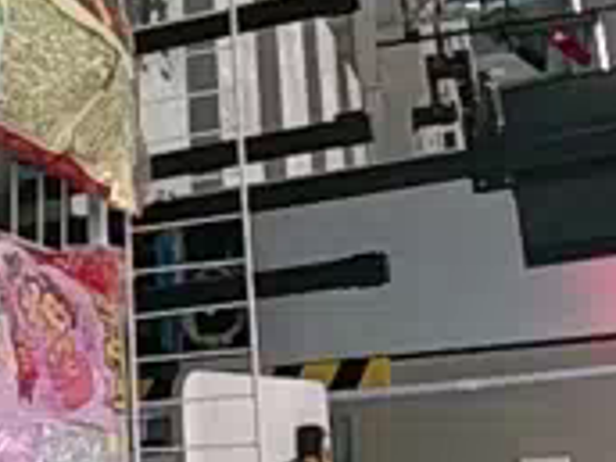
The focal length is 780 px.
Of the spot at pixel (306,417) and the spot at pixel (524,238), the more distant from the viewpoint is the spot at pixel (524,238).
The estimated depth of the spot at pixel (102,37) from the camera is 1.3 ft.
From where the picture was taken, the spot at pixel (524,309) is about 6.4 ft away.
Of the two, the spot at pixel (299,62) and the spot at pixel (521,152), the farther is the spot at pixel (299,62).
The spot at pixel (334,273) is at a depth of 5.3 ft.
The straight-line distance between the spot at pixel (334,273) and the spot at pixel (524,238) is 1.4 ft.
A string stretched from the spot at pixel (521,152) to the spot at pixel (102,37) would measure 3.3 ft.
